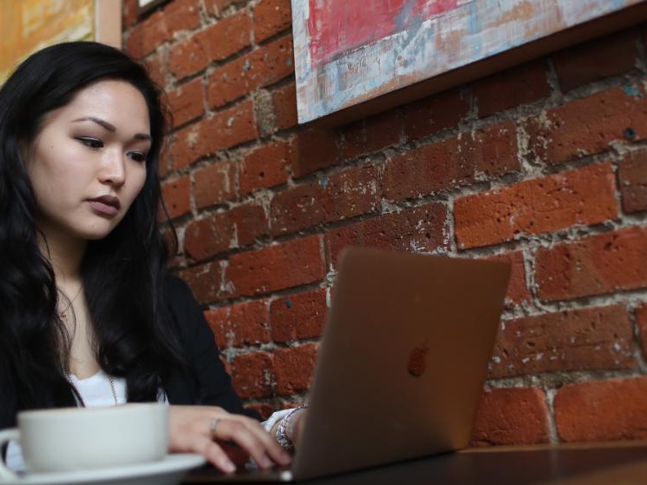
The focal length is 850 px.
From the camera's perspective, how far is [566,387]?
115 cm

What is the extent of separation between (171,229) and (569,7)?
1.04 metres

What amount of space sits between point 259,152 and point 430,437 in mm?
755

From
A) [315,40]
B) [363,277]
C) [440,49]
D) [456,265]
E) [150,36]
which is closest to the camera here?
[363,277]

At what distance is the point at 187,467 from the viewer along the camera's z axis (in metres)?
0.78

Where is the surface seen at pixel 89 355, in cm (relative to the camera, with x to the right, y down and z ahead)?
(-42, 20, 155)

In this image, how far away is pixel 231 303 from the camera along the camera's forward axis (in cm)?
171

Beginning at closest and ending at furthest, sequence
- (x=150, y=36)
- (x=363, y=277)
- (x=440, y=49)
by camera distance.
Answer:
(x=363, y=277) → (x=440, y=49) → (x=150, y=36)

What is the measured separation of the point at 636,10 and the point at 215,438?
75cm

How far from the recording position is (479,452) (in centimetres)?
109

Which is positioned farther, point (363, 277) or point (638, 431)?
point (638, 431)

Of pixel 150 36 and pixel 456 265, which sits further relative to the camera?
pixel 150 36

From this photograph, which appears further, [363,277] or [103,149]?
[103,149]

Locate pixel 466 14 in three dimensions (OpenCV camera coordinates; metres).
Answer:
(0.21, -0.33, 1.21)

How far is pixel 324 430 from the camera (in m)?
0.91

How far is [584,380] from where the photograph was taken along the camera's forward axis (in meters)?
1.13

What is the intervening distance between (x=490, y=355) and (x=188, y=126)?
37.1 inches

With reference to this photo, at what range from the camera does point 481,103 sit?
126 centimetres

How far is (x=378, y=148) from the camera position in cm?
141

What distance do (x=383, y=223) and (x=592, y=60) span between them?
0.44 metres

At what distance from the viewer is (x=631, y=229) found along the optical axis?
1.09 meters

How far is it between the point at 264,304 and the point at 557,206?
2.15 feet

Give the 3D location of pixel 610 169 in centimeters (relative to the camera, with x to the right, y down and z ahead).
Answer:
(38, -10, 111)
